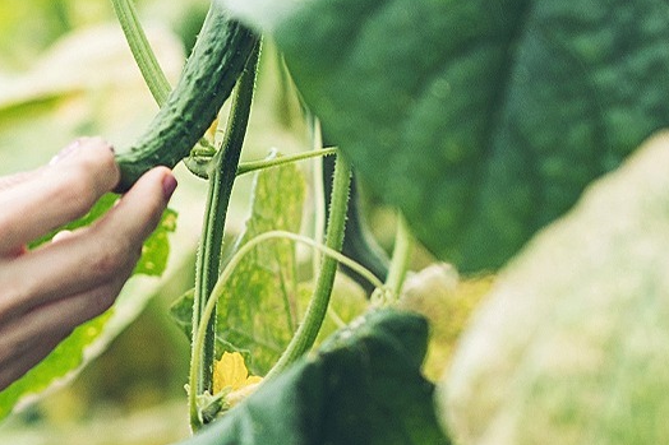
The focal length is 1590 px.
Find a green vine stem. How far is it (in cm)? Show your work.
Position in the image: (216, 236)
Endpoints: (193, 427), (258, 45)
Size in the image = sqrt((258 - 193)^2 + (427 - 45)^2) = 387 px
Physical size: about 16.8 cm
Depth = focal length * physical size / size in the image = 1590 * 16.8 / 387 = 69.0 cm
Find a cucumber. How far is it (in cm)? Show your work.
Position in the image: (192, 97)
Endpoints: (124, 191), (240, 24)
Size in the image = sqrt((240 - 124)^2 + (191 - 24)^2) = 203 px
Physical size: about 8.4 cm
Depth = focal length * physical size / size in the image = 1590 * 8.4 / 203 = 65.8 cm
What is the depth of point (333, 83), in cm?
51.3
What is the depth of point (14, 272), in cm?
65.0
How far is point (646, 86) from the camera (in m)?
0.519
